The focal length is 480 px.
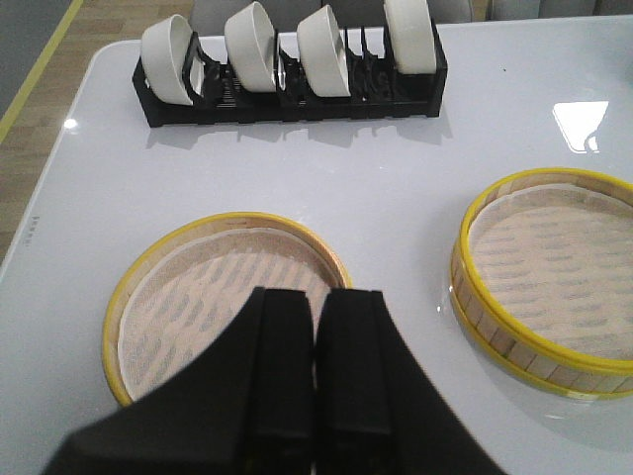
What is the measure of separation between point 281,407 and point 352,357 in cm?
1.8

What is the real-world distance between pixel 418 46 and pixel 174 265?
0.383m

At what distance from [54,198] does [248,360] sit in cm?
60.1

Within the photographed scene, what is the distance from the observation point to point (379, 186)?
59.4 centimetres

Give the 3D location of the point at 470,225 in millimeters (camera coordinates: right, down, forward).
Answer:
(152, 10, 483)

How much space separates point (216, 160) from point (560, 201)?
0.410m

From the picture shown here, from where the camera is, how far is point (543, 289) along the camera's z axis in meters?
0.458

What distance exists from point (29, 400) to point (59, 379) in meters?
0.029

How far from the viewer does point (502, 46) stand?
2.506ft

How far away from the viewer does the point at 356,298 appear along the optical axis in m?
0.112

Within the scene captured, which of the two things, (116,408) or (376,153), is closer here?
(116,408)

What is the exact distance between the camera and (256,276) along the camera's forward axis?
0.497m

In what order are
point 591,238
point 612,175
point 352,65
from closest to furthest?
point 591,238 → point 612,175 → point 352,65

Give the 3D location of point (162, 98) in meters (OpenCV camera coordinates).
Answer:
(-0.205, -0.155, 0.645)

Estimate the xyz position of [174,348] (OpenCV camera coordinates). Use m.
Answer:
(-0.132, 0.123, 0.450)

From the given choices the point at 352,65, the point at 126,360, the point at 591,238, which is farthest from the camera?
the point at 352,65

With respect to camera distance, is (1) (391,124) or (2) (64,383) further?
(1) (391,124)

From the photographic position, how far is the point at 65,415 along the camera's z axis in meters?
0.439

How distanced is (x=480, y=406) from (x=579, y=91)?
48.6cm

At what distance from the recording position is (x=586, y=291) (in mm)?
455

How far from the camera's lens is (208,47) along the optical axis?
785mm

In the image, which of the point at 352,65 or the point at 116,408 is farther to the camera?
the point at 352,65

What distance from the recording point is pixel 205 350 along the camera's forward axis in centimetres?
8.6
